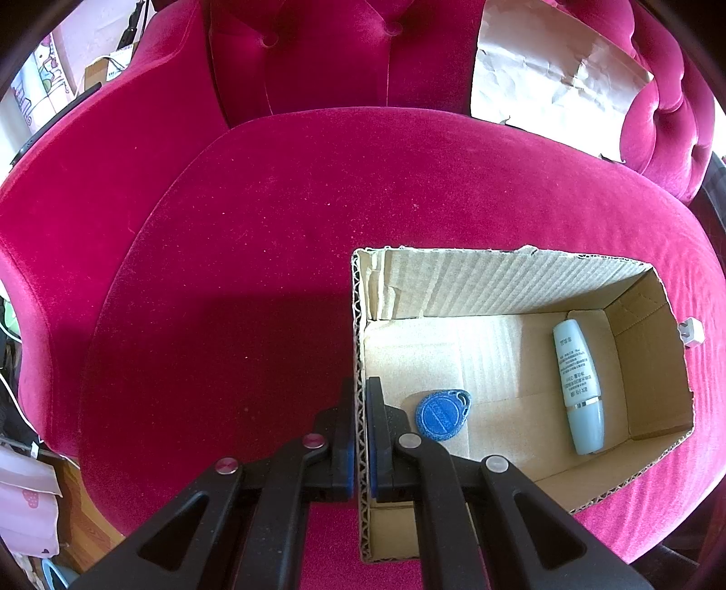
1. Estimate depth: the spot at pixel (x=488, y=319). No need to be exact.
16 centimetres.
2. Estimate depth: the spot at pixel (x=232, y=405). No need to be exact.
15 centimetres.
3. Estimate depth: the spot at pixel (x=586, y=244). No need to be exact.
19 centimetres.
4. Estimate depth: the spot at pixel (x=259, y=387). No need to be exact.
16 centimetres.
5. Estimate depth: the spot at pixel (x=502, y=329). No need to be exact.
16 centimetres.
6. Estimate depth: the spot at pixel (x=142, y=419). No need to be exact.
15 centimetres.
